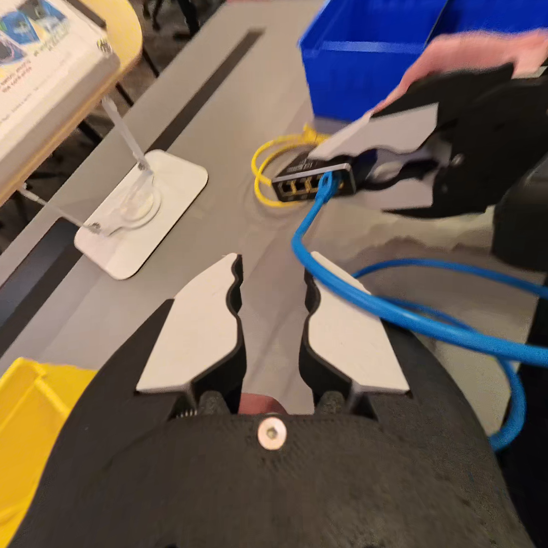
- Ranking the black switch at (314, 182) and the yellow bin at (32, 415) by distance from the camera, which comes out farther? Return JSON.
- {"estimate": "yellow bin"}
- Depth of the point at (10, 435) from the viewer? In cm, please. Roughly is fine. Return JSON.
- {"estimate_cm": 23}
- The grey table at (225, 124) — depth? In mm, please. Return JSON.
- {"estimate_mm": 428}
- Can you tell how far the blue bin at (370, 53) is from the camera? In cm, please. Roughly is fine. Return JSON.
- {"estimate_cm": 26}
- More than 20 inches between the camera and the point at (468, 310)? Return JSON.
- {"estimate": false}
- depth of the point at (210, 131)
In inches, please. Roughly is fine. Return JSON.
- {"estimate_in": 17}
